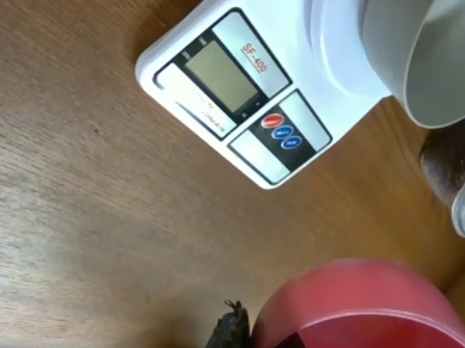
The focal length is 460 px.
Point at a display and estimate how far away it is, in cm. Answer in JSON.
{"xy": [212, 65], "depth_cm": 23.8}
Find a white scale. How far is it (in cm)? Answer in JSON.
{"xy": [259, 72], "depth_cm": 25.6}
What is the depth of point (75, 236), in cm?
28.4
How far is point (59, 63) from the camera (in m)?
0.21
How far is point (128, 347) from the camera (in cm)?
39.5
